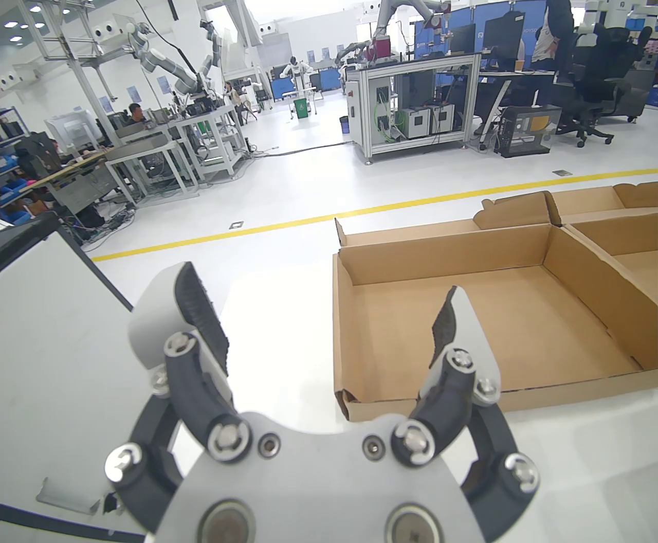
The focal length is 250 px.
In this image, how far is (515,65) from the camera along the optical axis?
87.84 inches

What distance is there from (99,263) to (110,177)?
1980mm

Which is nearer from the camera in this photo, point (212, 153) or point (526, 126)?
point (526, 126)

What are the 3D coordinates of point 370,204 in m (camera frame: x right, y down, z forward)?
(0.444, -0.627, 2.199)

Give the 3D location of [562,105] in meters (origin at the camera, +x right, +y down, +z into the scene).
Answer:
(2.635, -1.849, 2.410)

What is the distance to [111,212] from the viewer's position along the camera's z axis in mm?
3458

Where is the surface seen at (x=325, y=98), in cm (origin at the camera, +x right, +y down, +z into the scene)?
(10.1, -430.3, 585.7)

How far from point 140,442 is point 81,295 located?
0.517 metres

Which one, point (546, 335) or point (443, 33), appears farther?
point (443, 33)

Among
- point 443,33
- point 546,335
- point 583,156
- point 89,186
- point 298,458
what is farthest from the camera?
point 89,186

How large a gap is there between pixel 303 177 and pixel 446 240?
2.897m

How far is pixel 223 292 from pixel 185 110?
3027 millimetres

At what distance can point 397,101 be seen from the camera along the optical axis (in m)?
2.895

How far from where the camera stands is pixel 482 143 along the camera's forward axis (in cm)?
269.9

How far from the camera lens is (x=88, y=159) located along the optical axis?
2942mm

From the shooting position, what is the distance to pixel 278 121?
546.7 cm

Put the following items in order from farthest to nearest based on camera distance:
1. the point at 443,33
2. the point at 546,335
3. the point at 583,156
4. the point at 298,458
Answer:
the point at 443,33 → the point at 583,156 → the point at 546,335 → the point at 298,458

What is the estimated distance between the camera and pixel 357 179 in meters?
2.660

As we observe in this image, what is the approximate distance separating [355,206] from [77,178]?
361.2cm

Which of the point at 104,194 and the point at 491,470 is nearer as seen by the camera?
the point at 491,470

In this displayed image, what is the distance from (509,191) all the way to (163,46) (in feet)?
15.386

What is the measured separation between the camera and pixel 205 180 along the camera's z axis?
364.1cm

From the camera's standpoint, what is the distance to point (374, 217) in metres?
2.027
